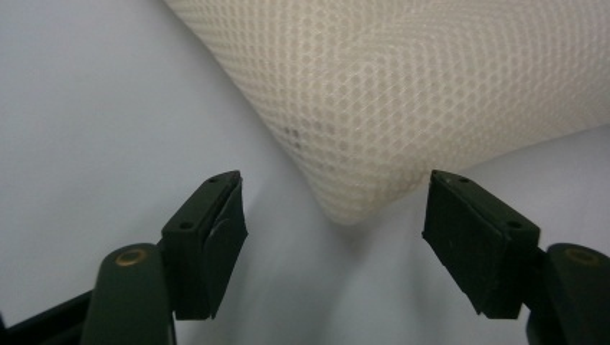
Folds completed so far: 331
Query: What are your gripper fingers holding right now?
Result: Nothing; they're open.
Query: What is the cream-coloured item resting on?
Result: It is resting on a plain, pale white or grey surface.
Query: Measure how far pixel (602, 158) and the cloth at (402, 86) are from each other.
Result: The distance is about 16.7cm.
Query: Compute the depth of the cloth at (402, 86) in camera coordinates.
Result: That's 9.9cm.
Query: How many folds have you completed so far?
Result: You have completed 331 folds so far.
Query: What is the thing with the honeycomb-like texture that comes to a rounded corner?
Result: A piece of mesh fabric
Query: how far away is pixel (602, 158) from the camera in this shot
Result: Roughly 18.2cm from the viewpoint.
